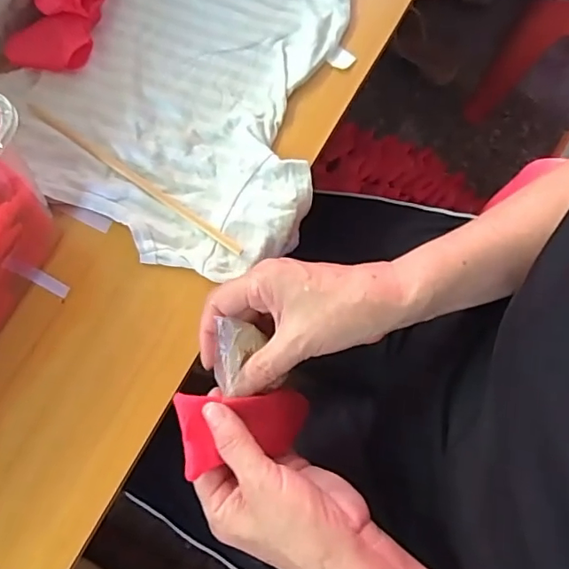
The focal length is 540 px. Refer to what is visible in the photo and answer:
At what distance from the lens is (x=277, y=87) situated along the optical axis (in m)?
0.461

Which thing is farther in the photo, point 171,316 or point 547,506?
point 171,316

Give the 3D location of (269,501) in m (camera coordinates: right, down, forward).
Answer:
(-0.008, 0.120, 0.299)

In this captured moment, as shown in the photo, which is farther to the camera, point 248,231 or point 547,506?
point 248,231

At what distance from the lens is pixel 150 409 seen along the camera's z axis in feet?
1.281

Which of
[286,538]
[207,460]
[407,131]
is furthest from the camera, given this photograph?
[407,131]

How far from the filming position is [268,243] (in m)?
0.427

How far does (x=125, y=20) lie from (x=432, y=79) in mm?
758

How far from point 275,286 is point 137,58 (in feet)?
0.902

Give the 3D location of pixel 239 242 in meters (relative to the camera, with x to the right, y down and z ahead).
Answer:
(-0.035, -0.033, 0.421)

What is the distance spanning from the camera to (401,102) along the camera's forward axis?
3.458ft

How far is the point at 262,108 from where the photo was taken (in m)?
0.452

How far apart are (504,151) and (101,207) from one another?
33.00 inches

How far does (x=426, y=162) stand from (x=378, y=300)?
0.660 meters

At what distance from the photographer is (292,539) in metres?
0.293

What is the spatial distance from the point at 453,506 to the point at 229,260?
0.226 meters

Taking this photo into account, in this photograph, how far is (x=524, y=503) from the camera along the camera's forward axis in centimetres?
23.7

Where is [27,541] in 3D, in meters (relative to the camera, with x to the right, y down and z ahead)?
(-0.174, 0.173, 0.357)

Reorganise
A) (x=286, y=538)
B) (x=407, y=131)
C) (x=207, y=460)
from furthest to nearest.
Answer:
(x=407, y=131) → (x=207, y=460) → (x=286, y=538)

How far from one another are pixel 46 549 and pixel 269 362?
200mm

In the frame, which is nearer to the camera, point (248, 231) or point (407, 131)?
point (248, 231)

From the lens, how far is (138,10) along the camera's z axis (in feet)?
1.587

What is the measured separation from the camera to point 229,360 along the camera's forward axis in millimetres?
341
